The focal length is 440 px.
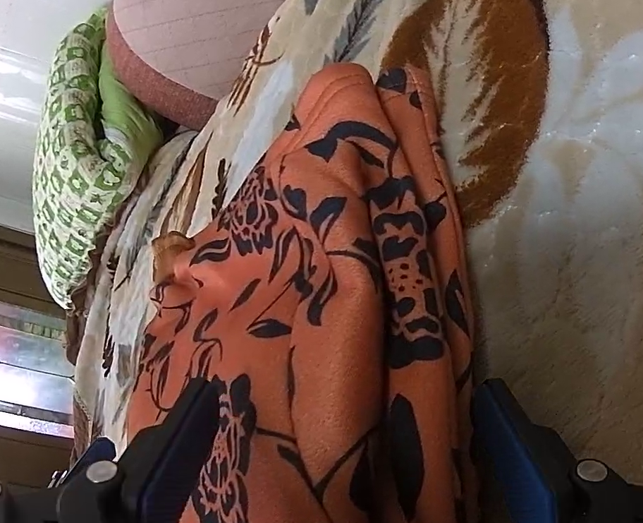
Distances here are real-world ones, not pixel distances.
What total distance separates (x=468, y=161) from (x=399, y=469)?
0.379 ft

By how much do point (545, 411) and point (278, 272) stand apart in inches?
4.45

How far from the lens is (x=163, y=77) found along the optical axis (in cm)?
49.5

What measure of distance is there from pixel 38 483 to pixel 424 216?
1.255 m

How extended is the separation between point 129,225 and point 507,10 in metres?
0.564

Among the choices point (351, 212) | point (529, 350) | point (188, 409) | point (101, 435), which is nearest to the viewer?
point (188, 409)

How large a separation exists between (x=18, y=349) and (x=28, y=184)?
0.484 m

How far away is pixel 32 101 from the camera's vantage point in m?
0.843

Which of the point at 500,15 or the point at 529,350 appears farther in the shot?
the point at 500,15

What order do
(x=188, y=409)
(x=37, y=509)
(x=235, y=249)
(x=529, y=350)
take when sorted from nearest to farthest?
(x=37, y=509), (x=188, y=409), (x=529, y=350), (x=235, y=249)

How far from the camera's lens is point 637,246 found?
0.097m

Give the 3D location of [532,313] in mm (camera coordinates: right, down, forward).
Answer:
(65, 16, 122)

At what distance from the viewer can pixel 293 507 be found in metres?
0.096

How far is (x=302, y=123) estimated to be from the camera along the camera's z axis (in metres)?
0.200

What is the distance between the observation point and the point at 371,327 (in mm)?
121

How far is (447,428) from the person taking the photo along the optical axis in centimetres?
10.5

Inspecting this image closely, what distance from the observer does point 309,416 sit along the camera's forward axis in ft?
0.363

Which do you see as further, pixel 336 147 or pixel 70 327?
pixel 70 327

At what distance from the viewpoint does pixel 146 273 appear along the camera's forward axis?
1.684 ft

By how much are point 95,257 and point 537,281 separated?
0.643m

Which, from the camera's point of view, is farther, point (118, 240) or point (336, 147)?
point (118, 240)

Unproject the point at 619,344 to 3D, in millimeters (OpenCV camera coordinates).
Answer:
(80, 23, 96)

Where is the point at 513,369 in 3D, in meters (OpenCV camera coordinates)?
(0.059, 0.033, 0.122)
